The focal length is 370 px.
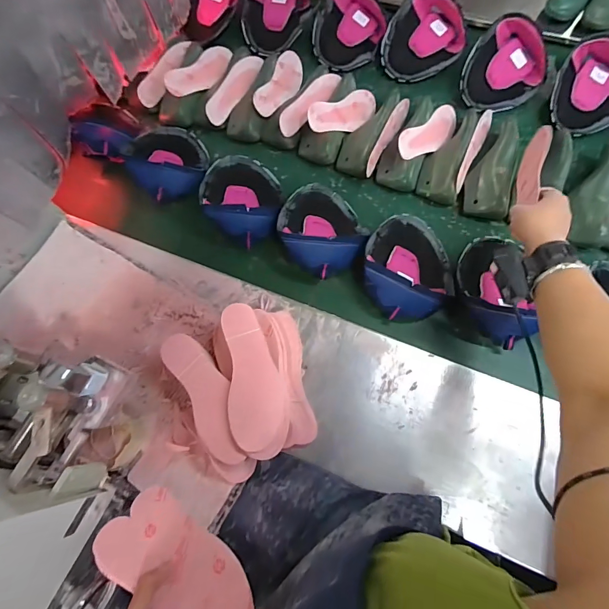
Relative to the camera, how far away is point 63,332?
25.99 inches

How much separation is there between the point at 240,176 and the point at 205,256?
0.180m

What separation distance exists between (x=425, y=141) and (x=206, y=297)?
0.515 m

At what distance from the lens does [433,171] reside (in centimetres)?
72.8

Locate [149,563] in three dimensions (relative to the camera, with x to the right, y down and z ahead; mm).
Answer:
(-181, 302, 434)

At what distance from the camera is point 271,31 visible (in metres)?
0.896

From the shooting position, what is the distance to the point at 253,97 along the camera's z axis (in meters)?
0.768

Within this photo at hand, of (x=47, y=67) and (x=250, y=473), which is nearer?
(x=250, y=473)

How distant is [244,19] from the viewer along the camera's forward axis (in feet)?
2.991

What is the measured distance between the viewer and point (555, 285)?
1.368 feet

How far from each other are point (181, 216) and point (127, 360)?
1.024 feet

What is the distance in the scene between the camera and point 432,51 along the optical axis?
2.756ft

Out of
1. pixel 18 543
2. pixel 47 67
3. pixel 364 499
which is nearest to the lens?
pixel 18 543

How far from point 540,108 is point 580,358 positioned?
681mm

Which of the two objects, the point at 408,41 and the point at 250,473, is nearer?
the point at 250,473

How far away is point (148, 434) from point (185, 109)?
67.5 centimetres

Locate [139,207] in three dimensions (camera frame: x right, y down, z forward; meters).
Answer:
(-0.340, -0.200, 0.769)

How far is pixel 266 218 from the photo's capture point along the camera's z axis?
0.707 meters

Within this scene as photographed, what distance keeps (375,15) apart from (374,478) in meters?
0.976

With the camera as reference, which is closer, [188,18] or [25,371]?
[25,371]

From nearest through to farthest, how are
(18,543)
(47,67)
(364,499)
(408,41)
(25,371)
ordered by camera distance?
(18,543) → (25,371) → (364,499) → (47,67) → (408,41)

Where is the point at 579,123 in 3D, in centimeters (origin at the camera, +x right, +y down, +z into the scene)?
(55.9, -36.8, 75.9)

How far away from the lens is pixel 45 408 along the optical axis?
1.328ft
